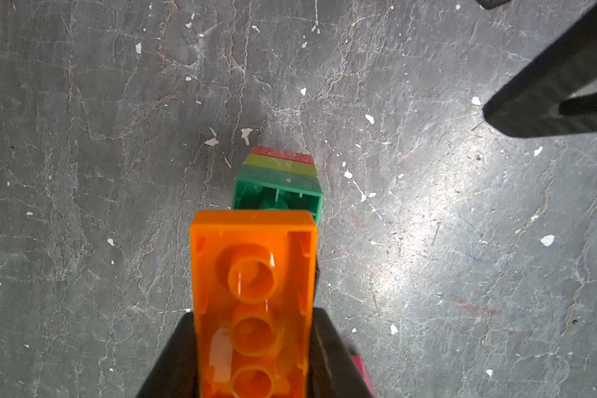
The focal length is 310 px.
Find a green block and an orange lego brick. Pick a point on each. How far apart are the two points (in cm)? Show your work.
Green block: pixel (268, 189), depth ≈ 11.5 cm
Orange lego brick: pixel (252, 248), depth ≈ 7.9 cm
Difference across the image ≈ 1.2 cm
Depth difference = 11.5 - 7.9 = 3.6 cm
Distance = √(difference across the image² + depth difference²) = √(1.2² + 3.6²) = 3.8 cm
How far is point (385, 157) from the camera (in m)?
0.201
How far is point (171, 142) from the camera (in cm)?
21.8
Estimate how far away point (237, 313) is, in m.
0.083
